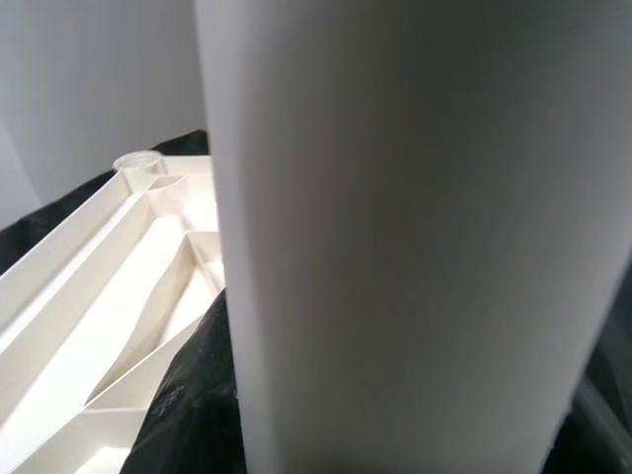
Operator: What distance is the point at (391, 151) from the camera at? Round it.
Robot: 4 centimeters
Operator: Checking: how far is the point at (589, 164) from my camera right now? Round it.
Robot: 5 centimeters
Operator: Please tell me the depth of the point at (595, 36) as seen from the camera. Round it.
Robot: 4 centimeters
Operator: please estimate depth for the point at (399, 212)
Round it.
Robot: 5 centimeters
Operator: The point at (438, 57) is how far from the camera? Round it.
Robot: 4 centimeters
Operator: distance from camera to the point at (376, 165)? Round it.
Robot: 5 centimeters
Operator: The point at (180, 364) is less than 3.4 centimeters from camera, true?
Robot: No
